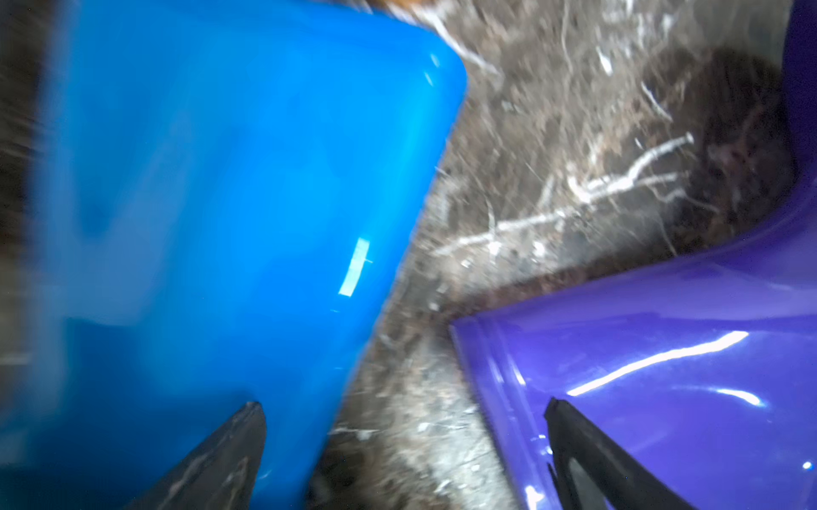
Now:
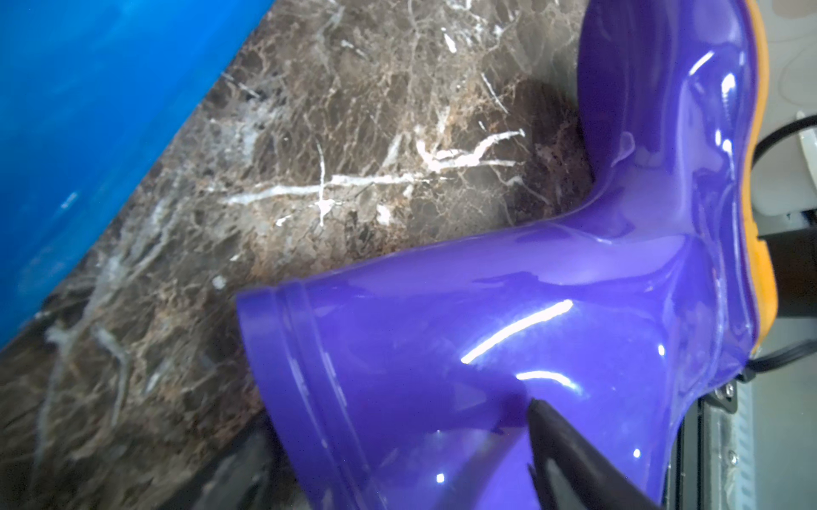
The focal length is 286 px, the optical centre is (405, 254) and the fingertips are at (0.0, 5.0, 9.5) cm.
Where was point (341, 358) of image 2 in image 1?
[523, 369]
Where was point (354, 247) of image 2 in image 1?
[516, 278]
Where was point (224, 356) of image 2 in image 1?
[440, 351]
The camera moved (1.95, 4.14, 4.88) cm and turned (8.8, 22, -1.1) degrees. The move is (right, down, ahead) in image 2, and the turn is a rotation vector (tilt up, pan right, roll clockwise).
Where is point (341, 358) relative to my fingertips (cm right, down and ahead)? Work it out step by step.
Match in image 1: (523, 369)
Lens distortion: small
Corrected for the turn = (523, 369) rotated by (-8.8, -22, 1.1) degrees = (408, 414)
Parallax in x = 408 - 341 = 67 px
Pixels from centre = 408 - 405 = 3 px
Depth = (focal length * move right - pixels from centre * move ahead) / parallax = (286 * 1.95 - 3 * 4.88) / 67 = (557.7 - 14.64) / 67 = 543.06 / 67 = 8.1 cm
Right of the camera: about -1.8 cm
Down from the camera: about 2.7 cm
From the fingertips = (right, down, depth) - fingertips = (-1.8, 2.7, 8.1) - (0.0, 5.0, 9.5) = (-1.8, -2.3, -1.4) cm
Between the fingers? no
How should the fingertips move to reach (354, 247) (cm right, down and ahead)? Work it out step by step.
Match in image 1: (516, 278)
Lens distortion: small
Corrected for the turn = (516, 278) rotated by (-8.8, -22, 1.1) degrees = (401, 321)
Parallax in y = 321 - 247 = 74 px
Pixels from centre = 321 - 254 = 67 px
Depth = (focal length * move down - pixels from centre * move ahead) / parallax = (286 * 4.14 - 67 * 4.88) / 74 = (1184.04 - 326.96) / 74 = 857.08 / 74 = 11.6 cm
Right of the camera = (x - centre x) * depth / focal length = (354 - 405) * 11.6 / 286 = -2.1 cm
Down from the camera = (y - centre y) * depth / focal length = (247 - 254) * 11.6 / 286 = -0.3 cm
From the fingertips = (right, down, depth) - fingertips = (-2.1, -0.3, 11.6) - (0.0, 5.0, 9.5) = (-2.1, -5.3, 2.1) cm
Between the fingers? no
